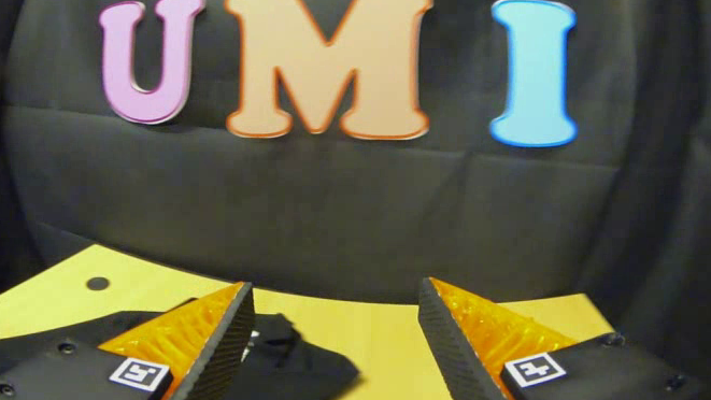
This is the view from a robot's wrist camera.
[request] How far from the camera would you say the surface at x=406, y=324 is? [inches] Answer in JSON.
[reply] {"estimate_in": 24.4}
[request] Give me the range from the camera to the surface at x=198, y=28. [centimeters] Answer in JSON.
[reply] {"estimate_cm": 55.4}
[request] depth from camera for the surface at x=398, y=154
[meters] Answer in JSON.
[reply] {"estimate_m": 0.606}
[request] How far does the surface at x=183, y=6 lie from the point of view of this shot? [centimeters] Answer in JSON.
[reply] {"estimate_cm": 54.1}
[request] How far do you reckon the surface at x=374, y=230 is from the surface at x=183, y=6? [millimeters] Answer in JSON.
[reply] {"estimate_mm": 625}
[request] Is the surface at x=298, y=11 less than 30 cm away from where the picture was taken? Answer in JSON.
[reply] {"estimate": false}
